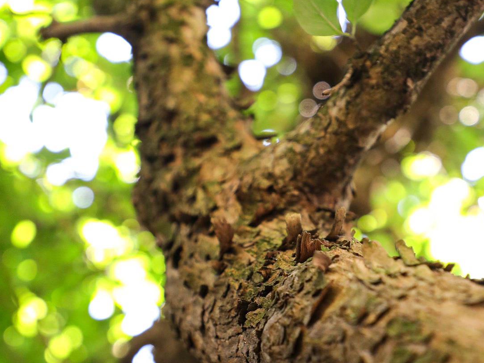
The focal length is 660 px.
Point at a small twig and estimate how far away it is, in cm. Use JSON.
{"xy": [88, 26], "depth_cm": 43.3}
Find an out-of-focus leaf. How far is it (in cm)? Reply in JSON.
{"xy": [314, 7], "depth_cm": 29.2}
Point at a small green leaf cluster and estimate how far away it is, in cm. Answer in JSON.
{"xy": [327, 5], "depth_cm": 29.0}
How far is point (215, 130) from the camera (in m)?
0.362
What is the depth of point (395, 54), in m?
0.295
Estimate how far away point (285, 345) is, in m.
0.222
